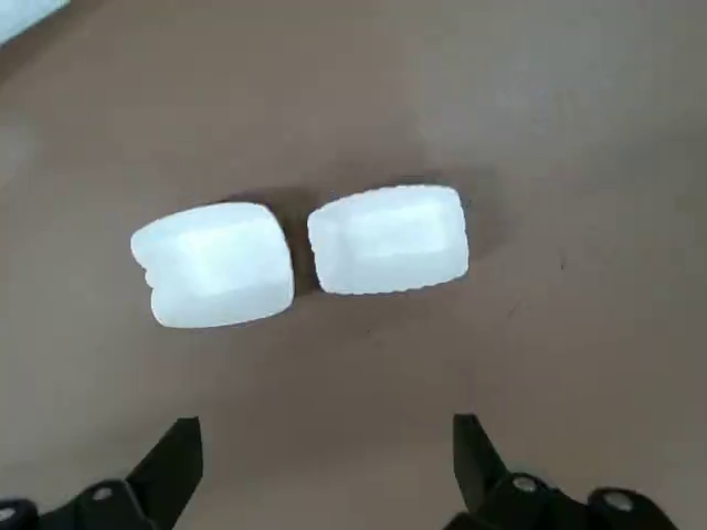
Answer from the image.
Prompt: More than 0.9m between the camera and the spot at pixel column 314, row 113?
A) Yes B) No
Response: B

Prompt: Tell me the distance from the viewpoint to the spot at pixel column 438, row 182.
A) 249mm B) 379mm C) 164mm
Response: B

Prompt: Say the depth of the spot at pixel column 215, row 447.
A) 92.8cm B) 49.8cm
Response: B

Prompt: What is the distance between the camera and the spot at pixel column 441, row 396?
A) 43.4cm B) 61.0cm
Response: A

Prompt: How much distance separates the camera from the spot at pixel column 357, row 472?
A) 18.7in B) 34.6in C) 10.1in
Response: A

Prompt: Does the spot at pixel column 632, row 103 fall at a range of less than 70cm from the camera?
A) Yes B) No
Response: A

